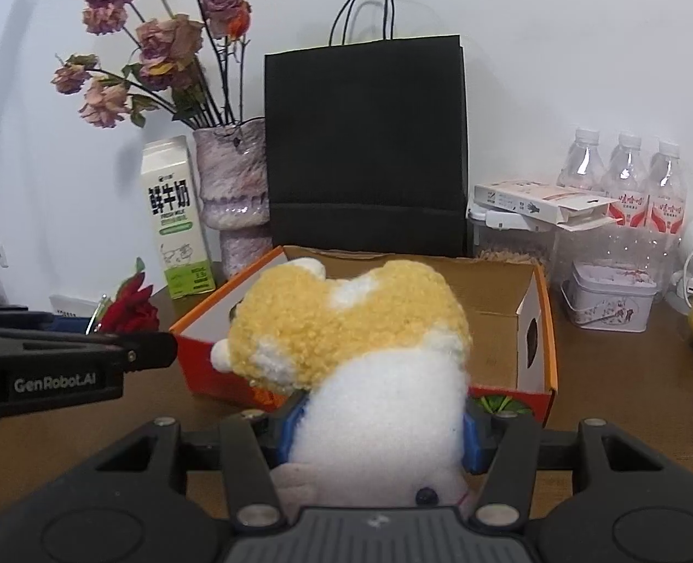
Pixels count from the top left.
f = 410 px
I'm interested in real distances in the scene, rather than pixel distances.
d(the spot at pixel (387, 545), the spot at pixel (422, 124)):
43.5 cm
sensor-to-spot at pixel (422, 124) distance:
42.0 cm
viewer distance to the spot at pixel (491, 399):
25.3 cm
